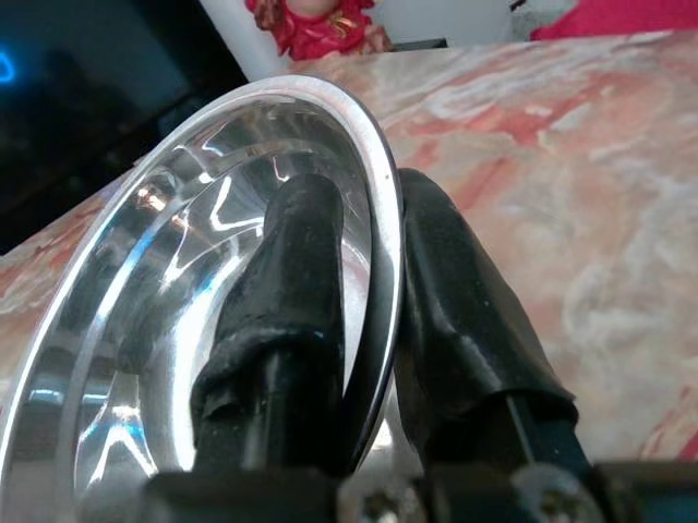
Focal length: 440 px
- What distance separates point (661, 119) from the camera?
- 27.3 cm
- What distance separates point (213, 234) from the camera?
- 16.8 cm
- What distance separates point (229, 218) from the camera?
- 16.6 cm
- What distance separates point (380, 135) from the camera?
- 9.0 cm
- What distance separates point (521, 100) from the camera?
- 36.3 cm
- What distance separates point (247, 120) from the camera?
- 14.3 cm
